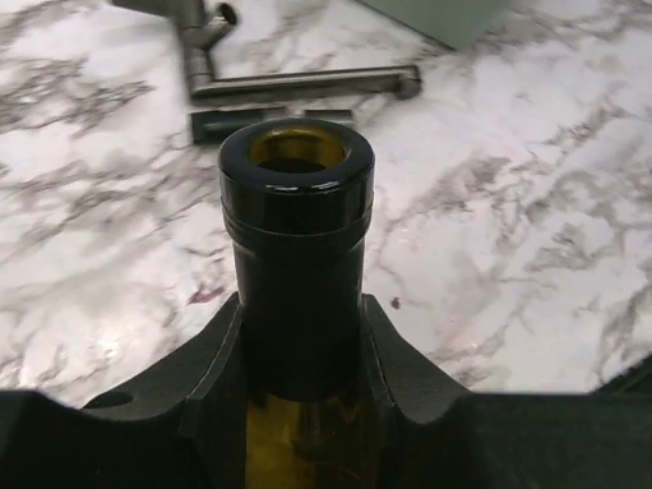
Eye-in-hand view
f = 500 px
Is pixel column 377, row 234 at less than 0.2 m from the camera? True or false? false
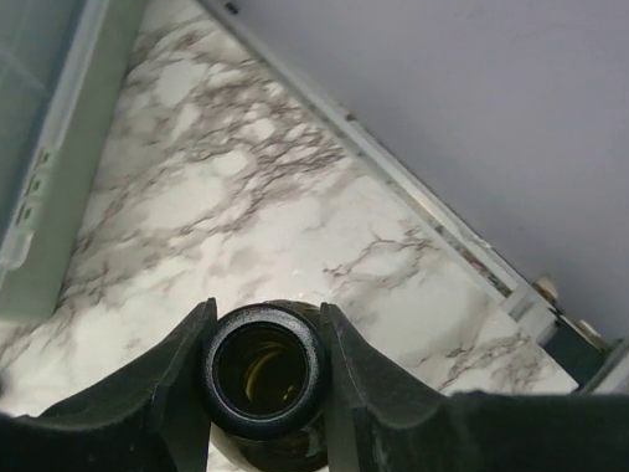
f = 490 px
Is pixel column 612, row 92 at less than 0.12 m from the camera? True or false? false
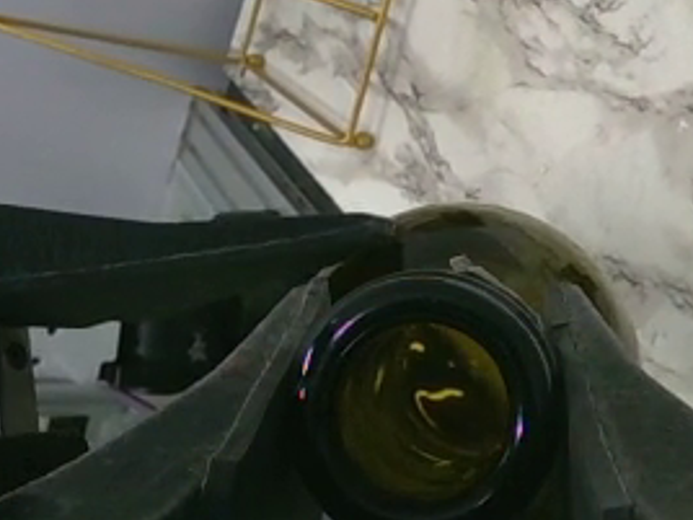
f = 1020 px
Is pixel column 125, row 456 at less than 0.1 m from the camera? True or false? true
